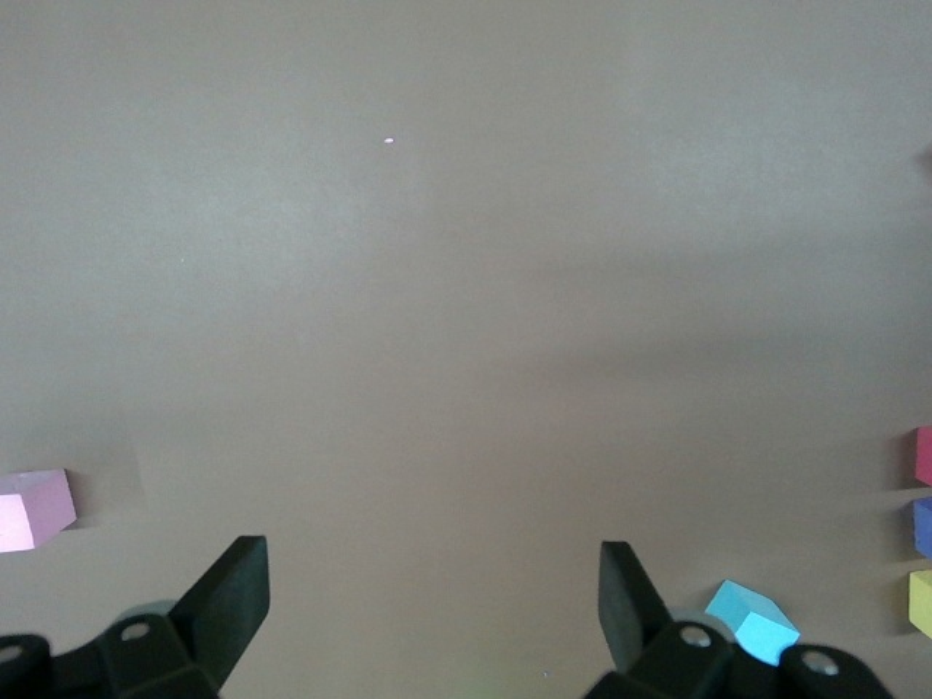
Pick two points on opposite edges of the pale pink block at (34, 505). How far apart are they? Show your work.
Actual span ≈ 7.7 cm
Edges: (31, 471), (39, 545)
Span in pixels = √((39 − 31)² + (545 − 471)²) = 74 px
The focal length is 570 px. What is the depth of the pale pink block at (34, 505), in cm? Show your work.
Depth = focal length × actual span / span in pixels = 570 × 7.7 / 74 = 59.3 cm
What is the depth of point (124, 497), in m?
0.606
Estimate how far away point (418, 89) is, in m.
0.525
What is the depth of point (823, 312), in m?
0.575
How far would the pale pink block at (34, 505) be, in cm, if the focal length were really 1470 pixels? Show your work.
Depth = focal length × actual span / span in pixels = 1470 × 7.7 / 74 = 153.0 cm
